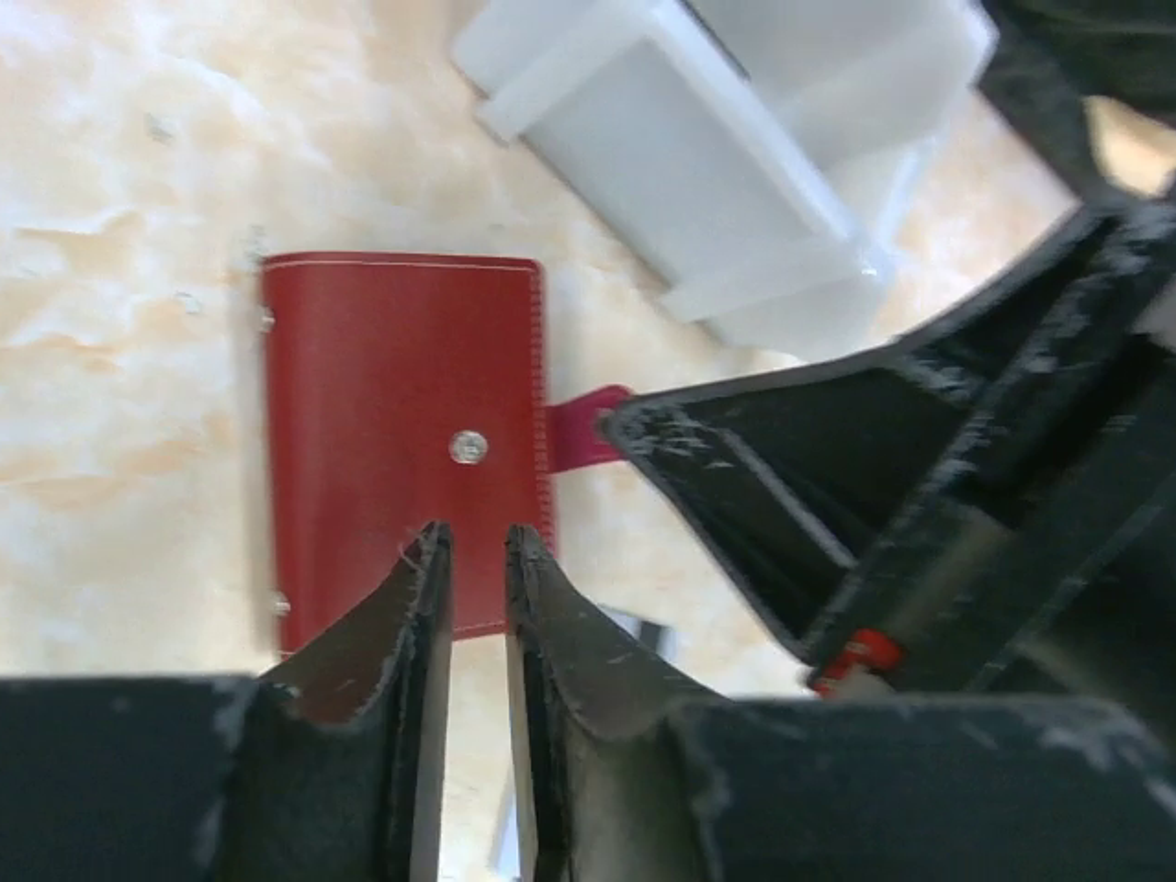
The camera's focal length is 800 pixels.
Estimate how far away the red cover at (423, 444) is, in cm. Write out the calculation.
Real size ≈ 7.6 cm
Opposite edges: (271, 452), (546, 438)
Size in the image = √((546 - 271)² + (452 - 438)²) = 275 px
Depth = focal length × real size / size in the image = 800 × 7.6 / 275 = 22.1 cm
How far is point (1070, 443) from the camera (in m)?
0.128
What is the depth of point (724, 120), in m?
0.206
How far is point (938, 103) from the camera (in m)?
0.287
